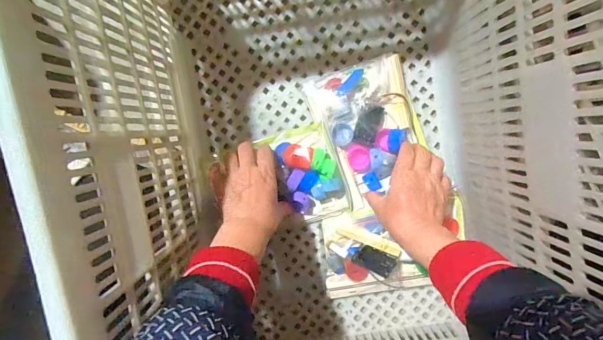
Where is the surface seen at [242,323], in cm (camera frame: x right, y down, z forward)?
(-5.1, 13.3, 31.6)

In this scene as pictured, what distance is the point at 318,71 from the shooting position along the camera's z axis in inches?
20.49

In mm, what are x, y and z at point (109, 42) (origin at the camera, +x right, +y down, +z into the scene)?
(-186, -123, 353)

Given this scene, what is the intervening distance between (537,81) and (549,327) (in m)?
0.203

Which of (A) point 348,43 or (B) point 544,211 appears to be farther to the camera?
(A) point 348,43

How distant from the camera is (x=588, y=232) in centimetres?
29.6

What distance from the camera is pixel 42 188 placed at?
24.3 centimetres

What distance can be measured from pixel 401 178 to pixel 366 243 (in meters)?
0.126

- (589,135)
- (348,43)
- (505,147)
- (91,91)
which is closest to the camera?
(589,135)

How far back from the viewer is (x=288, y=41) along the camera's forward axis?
517 millimetres

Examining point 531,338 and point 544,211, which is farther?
point 544,211

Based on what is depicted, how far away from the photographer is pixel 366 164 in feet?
1.711

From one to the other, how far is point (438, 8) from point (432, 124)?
15.7 cm

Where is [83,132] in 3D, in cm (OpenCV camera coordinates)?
(-17.7, -3.0, 29.5)

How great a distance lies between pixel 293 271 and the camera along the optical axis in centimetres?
55.6

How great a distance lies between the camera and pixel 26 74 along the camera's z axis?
24.5 centimetres

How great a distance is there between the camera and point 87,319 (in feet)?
0.864

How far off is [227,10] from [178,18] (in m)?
0.071

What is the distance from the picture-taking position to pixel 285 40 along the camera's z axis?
0.517 metres

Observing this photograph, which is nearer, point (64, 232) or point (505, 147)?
point (64, 232)

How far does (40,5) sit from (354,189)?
1.325ft

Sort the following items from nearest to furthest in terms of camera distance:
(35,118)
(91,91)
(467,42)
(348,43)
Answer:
(35,118)
(91,91)
(467,42)
(348,43)

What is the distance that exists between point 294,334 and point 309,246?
14.5cm
